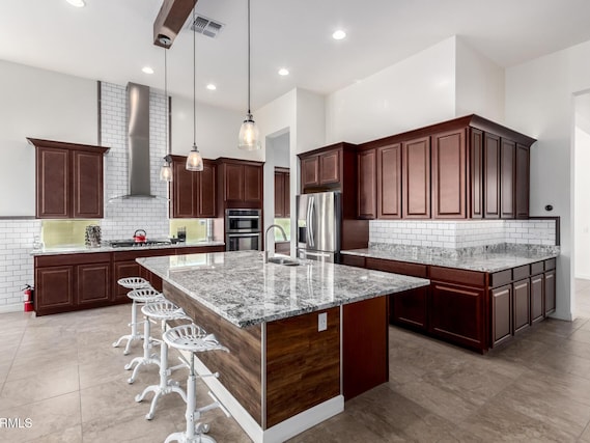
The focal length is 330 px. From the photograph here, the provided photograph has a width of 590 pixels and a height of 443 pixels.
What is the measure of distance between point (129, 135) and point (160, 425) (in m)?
4.86

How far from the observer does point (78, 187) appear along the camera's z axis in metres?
4.98

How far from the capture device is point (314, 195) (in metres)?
5.12

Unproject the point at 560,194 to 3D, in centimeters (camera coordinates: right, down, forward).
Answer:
(344, -35, 431)

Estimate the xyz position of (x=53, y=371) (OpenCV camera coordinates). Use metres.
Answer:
(-2.19, 1.36, 2.94)

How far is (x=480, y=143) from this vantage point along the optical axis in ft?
12.3

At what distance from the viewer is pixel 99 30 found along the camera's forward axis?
390 centimetres

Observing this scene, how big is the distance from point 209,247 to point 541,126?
540 centimetres

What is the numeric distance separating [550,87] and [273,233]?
5.18m

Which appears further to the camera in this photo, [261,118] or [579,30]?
[261,118]

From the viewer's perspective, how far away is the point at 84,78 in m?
5.30

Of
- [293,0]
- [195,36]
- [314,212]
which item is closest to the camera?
[293,0]

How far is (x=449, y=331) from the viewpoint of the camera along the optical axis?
11.6 ft

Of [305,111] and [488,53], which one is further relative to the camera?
[305,111]

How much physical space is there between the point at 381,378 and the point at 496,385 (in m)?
0.95

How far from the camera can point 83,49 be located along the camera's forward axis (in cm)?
436

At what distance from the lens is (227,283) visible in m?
2.36

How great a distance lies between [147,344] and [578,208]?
8519mm

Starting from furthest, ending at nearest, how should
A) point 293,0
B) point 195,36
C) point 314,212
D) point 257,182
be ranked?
point 257,182 → point 314,212 → point 195,36 → point 293,0

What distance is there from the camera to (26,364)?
10.1 ft

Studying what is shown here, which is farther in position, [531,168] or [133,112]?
[133,112]

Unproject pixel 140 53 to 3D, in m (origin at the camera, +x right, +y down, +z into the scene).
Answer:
(-2.13, -2.32, 4.49)

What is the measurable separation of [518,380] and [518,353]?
666 mm
